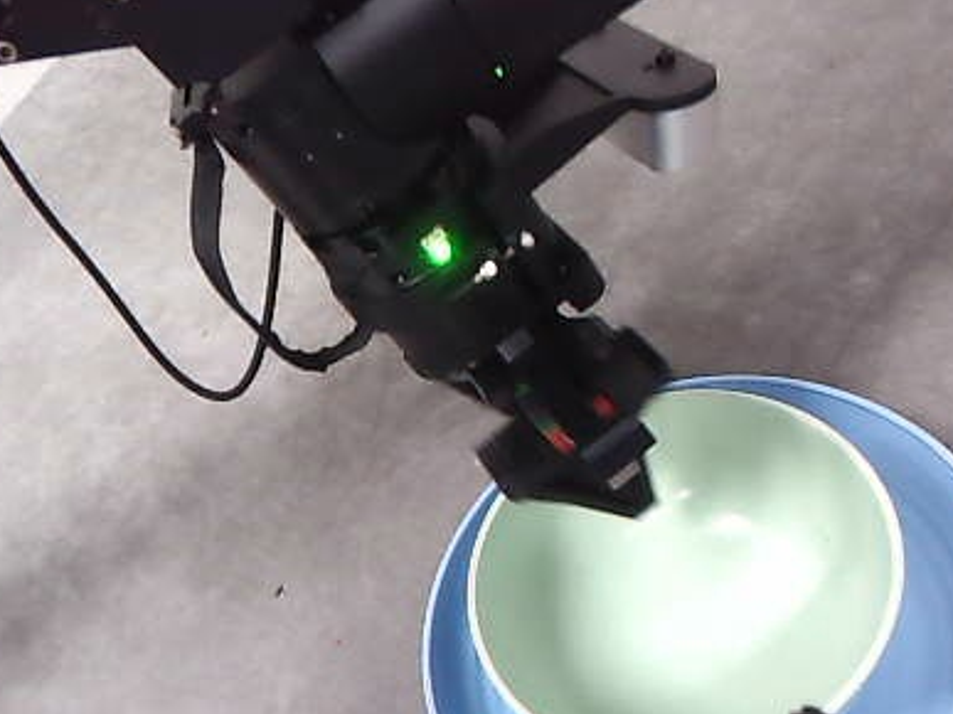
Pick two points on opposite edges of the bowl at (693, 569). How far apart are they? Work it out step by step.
True span: about 13.4 cm
Edge pixels: (514, 708), (872, 471)
Span in pixels = sqrt((872 - 514)^2 + (708 - 471)^2) = 429 px
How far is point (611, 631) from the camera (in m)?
0.404
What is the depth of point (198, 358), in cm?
58.9
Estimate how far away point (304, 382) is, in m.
0.544
